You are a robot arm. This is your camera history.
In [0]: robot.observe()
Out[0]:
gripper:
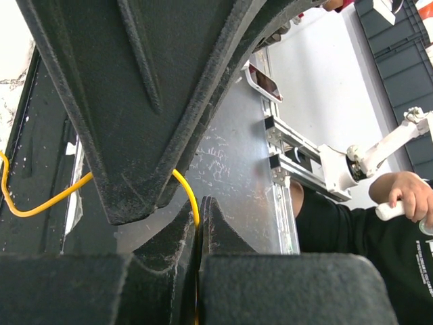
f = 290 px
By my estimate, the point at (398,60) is 2006 millimeters from the camera.
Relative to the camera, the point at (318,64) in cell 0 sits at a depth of 2506 millimeters.
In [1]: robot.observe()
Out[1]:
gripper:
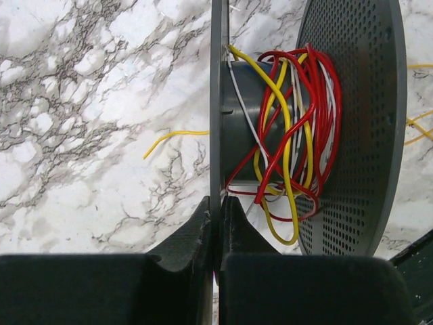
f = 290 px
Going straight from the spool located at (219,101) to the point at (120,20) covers 275 millimeters.
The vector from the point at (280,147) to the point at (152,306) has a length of 116 millimeters.
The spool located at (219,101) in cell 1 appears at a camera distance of 104 millimeters.
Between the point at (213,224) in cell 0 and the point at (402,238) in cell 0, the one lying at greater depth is the point at (402,238) in cell 0.
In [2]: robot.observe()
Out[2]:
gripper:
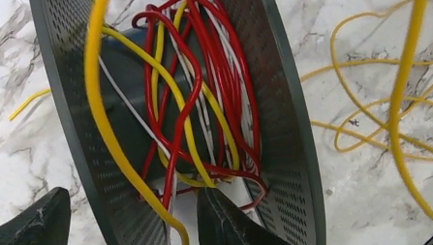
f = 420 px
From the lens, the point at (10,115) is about 306 millimeters away.
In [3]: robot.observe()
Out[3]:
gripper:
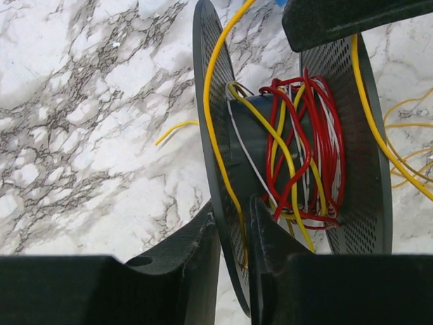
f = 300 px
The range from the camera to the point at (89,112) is 350 millimeters.
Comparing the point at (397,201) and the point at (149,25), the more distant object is the point at (149,25).
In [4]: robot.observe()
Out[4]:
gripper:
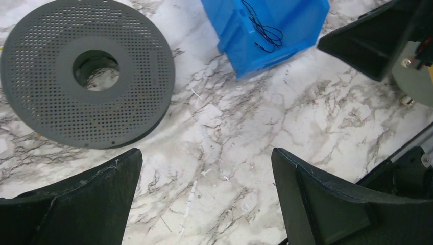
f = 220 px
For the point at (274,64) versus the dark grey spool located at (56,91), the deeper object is the point at (274,64).
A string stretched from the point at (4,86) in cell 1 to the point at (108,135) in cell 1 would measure 143 millimeters.
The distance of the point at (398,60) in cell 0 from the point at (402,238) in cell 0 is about 1611 millimeters.
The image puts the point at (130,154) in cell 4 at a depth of 128 millimeters.
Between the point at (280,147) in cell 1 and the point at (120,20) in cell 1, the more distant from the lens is the point at (120,20) in cell 1.
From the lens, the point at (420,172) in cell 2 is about 316 millimeters away.
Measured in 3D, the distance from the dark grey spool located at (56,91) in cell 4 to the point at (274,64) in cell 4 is 355 millimeters.
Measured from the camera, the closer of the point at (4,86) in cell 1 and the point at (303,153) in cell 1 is the point at (303,153) in cell 1.
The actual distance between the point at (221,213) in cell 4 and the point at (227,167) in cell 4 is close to 76 millimeters.
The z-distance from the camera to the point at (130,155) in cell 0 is 85 millimeters.
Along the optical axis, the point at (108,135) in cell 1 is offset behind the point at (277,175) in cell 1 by 173 millimeters.
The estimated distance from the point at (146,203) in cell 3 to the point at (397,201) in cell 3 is 252 millimeters.
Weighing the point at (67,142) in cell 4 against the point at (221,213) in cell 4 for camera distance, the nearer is the point at (67,142) in cell 4.
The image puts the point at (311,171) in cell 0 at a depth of 883 millimeters.
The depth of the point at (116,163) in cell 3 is 337 millimeters.
